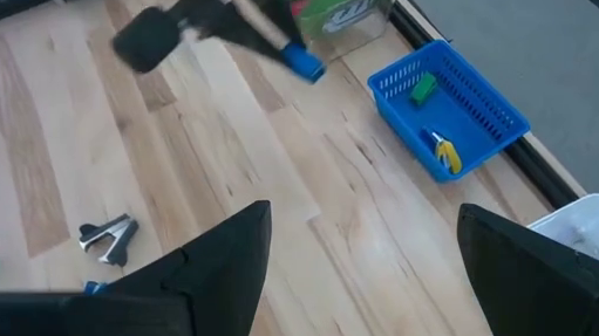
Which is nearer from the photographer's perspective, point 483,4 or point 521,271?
point 521,271

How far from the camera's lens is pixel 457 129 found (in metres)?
0.45

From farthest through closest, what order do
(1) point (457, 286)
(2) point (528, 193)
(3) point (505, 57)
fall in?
(3) point (505, 57) > (2) point (528, 193) > (1) point (457, 286)

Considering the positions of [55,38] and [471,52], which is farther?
[471,52]

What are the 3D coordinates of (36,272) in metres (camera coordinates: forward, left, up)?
(0.445, 0.286, -0.114)

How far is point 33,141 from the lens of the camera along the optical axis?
0.52 m

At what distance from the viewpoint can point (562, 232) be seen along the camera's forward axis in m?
0.36

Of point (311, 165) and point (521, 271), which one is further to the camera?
point (311, 165)

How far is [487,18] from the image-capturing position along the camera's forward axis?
1610 millimetres

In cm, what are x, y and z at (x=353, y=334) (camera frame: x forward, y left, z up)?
(38.1, -5.4, -16.5)

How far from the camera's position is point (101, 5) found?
0.61 meters

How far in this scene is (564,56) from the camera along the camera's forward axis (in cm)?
148.6

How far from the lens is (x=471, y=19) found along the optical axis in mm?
1615

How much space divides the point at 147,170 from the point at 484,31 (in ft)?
5.27

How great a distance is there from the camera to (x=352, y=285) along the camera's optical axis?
1.311ft

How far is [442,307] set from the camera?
380mm

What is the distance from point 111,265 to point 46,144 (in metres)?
0.20

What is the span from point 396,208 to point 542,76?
142.1 cm

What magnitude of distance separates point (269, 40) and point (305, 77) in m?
0.04

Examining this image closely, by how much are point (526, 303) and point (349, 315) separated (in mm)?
338

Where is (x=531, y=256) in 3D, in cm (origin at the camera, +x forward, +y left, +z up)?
(7.0, -4.5, -1.7)

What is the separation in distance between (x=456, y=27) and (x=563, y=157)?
708 millimetres

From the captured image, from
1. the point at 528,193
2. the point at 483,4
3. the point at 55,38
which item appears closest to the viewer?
the point at 528,193
